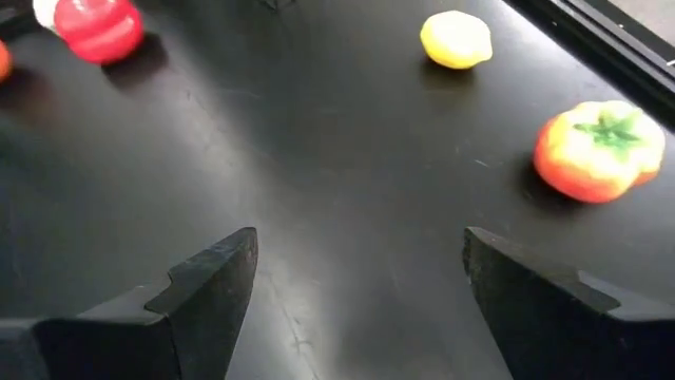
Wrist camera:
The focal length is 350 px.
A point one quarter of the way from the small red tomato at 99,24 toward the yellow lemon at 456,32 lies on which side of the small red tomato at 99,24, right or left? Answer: right
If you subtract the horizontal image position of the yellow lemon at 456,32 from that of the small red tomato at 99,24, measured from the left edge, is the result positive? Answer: no
